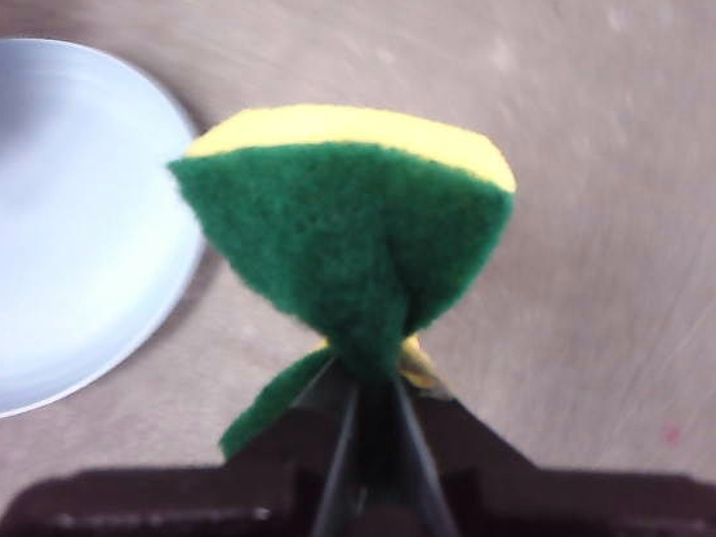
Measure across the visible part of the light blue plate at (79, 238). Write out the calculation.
Actual size ≈ 18.2 cm
Opposite edges: (77, 45), (78, 387)
Size in the image = √((78 − 77)² + (387 − 45)²) = 342 px
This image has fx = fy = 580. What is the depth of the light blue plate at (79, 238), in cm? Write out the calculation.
Depth = focal length × actual size / size in the image = 580 × 18.2 / 342 = 30.9 cm
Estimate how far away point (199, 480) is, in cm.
5.7
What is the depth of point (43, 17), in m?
0.348
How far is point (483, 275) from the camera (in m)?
0.323
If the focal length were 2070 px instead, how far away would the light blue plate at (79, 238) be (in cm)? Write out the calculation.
Depth = focal length × actual size / size in the image = 2070 × 18.2 / 342 = 110.2 cm
